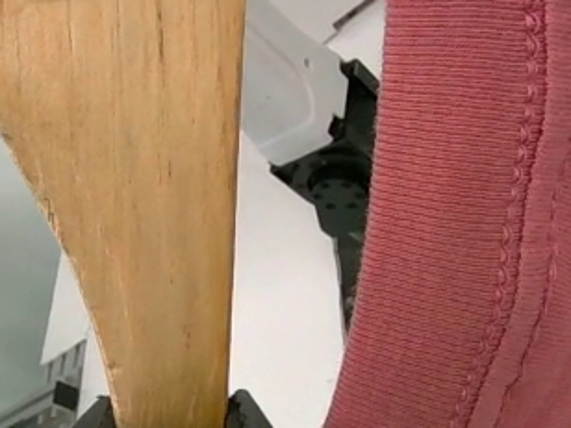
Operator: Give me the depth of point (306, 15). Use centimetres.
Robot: 78.3 centimetres.
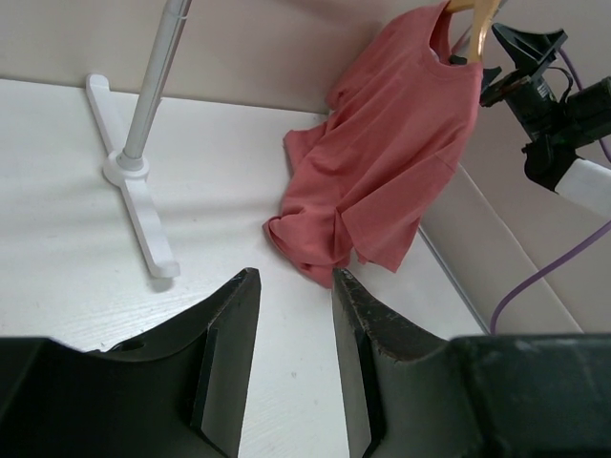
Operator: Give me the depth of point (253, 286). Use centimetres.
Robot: 13.5 centimetres.
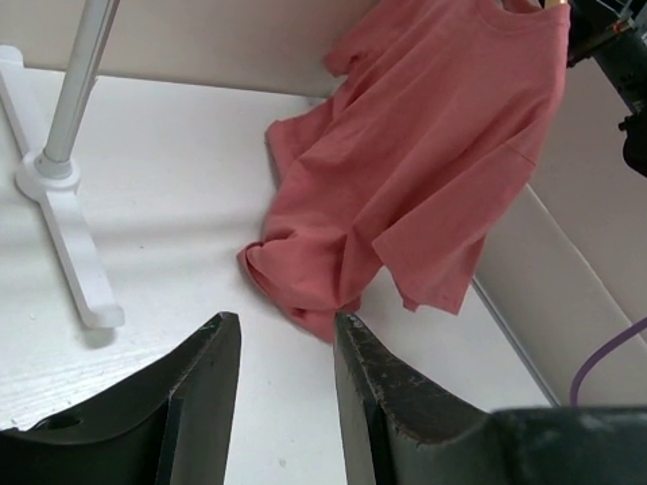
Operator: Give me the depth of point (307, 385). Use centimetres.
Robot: 56.9 centimetres.
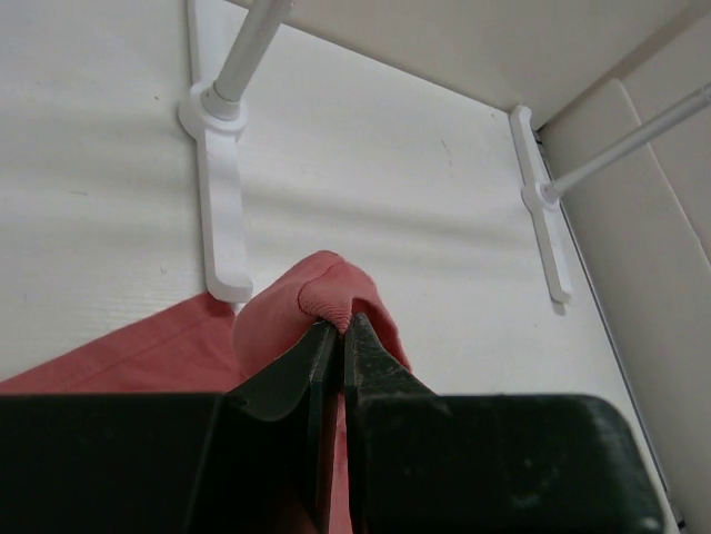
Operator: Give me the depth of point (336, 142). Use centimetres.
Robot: 49.4 centimetres.
